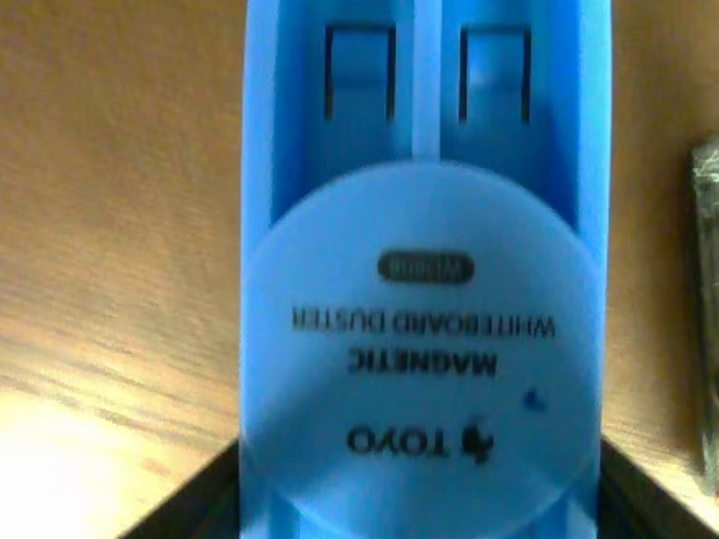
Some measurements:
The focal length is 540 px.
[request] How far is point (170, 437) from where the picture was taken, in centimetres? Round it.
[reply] It's about 16 centimetres away.
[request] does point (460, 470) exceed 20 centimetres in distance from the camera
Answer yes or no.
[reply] no
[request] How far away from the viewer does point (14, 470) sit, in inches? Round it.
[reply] It's about 7 inches away.
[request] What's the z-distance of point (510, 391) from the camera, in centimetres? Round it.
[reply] I'd estimate 7 centimetres.
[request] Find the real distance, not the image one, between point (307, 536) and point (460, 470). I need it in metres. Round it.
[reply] Somewhere around 0.03 metres.
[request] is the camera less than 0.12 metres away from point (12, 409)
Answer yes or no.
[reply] no
